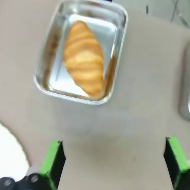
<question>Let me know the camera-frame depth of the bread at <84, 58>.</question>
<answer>293 millimeters.</answer>
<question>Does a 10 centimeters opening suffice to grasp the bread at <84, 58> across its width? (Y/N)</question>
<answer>Y.</answer>
